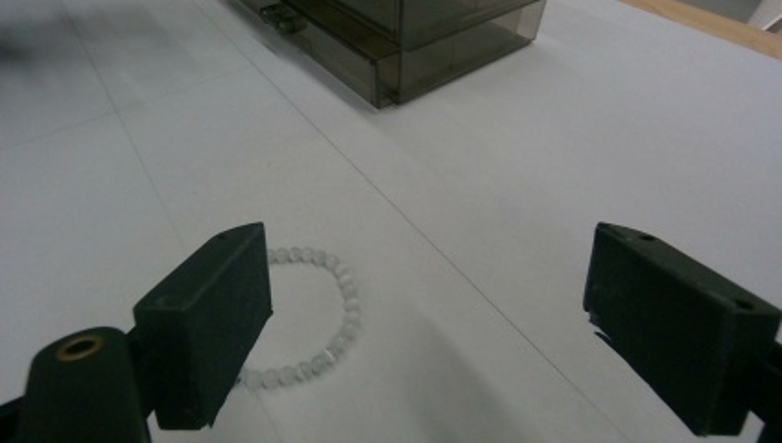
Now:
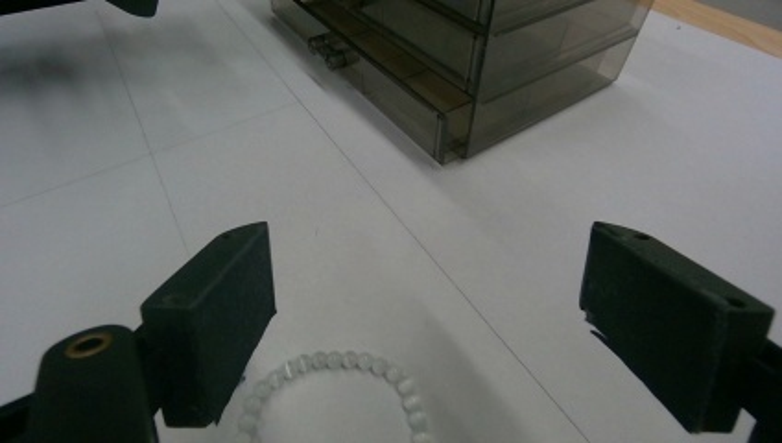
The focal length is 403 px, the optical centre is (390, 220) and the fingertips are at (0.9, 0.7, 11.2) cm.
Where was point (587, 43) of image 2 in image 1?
[501, 3]
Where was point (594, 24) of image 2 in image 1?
out of view
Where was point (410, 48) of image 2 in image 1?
[348, 10]
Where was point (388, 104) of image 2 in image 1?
[333, 63]
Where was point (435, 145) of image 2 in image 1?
[372, 92]
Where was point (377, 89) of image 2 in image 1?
[323, 51]
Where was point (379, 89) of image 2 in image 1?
[324, 51]
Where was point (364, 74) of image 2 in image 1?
[311, 40]
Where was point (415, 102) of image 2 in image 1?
[353, 55]
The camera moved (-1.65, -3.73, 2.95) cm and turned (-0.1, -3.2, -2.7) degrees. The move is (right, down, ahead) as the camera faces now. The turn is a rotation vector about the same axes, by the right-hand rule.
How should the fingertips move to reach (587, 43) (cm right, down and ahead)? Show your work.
In image 1: (501, 3)
Lens distortion: small
Corrected for the turn = (501, 3) rotated by (0.1, 3.2, 2.7) degrees = (536, 4)
Shift in x = 536 - 587 = -51 px
Pixels from centre = 536 - 390 = 146 px
Depth = (focal length * move right - pixels from centre * move ahead) / shift = (403 * (-1.65) - 146 * 2.95) / (-51) = (-664.95 - 430.7) / (-51) = -1095.65 / (-51) = 21.5 cm
Right of the camera: about 10.7 cm
Down from the camera: about -9.6 cm
Offset = (right, down, depth) - fingertips = (10.7, -9.6, 21.5) - (0.9, 0.7, 11.2) = (9.8, -10.3, 10.3) cm
Between the fingers? no
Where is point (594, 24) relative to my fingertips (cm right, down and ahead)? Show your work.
In image 1: out of view, so can't triangulate
Depth: about 20.5 cm
Right of the camera: about 10.5 cm
Down from the camera: about -10.1 cm
Offset = (right, down, depth) - fingertips = (10.5, -10.1, 20.5) - (0.9, 0.7, 11.2) = (9.6, -10.8, 9.3) cm
Between the fingers? no
